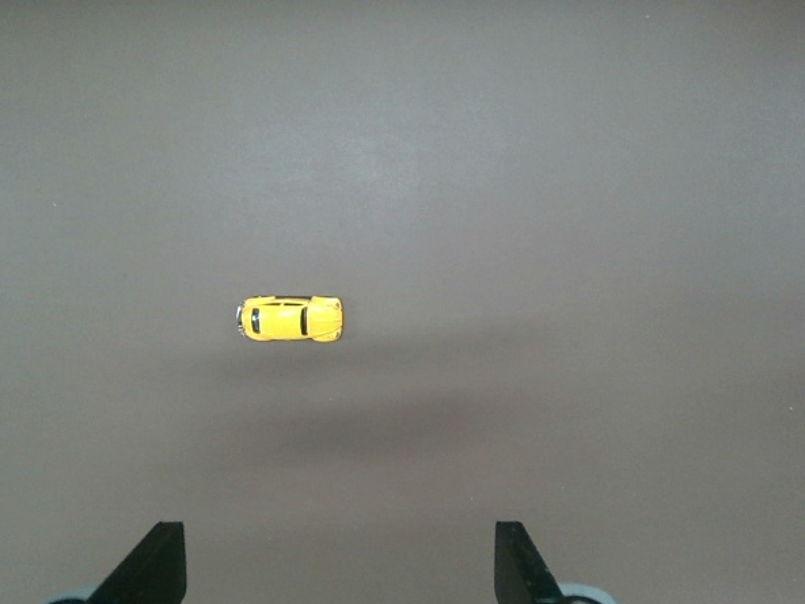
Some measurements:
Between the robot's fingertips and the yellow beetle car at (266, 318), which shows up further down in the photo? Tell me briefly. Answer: In the photo, the robot's fingertips appear further down.
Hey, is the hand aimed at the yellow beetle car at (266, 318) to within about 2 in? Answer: nope
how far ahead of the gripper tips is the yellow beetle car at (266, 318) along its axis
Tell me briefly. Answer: 14.9 in or so.
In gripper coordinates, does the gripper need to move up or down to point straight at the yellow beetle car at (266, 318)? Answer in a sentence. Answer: The gripper should go up.
